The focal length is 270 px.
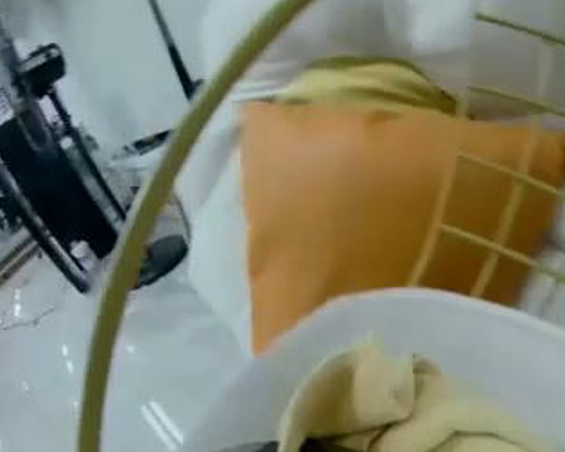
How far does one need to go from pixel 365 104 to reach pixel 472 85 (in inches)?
4.79

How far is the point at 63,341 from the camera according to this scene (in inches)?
40.12

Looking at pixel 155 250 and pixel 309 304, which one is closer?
pixel 309 304

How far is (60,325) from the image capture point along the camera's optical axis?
3.713ft

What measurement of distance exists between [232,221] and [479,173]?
13.95 inches

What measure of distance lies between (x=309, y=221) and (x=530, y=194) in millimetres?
240

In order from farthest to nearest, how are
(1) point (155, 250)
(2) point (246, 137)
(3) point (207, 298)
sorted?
(1) point (155, 250), (3) point (207, 298), (2) point (246, 137)

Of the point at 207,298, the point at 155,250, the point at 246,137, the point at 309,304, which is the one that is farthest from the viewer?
the point at 155,250

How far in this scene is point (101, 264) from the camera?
4.908 feet

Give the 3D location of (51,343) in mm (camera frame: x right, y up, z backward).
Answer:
(-1167, -491, -1034)

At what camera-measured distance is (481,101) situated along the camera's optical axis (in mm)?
264

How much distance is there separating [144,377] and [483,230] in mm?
978

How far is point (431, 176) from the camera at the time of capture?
9.57 inches

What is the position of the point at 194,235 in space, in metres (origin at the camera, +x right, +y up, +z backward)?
(-0.176, -0.015, -0.543)

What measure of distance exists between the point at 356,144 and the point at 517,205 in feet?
0.585

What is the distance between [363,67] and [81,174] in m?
1.751

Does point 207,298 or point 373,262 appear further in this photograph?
point 207,298

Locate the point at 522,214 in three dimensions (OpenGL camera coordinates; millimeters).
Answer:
(250, 29, -235)

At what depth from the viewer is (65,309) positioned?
48.48 inches

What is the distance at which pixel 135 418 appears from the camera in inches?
24.95

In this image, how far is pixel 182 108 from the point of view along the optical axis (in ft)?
6.501

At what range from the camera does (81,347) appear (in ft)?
3.148

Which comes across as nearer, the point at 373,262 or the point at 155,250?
the point at 373,262
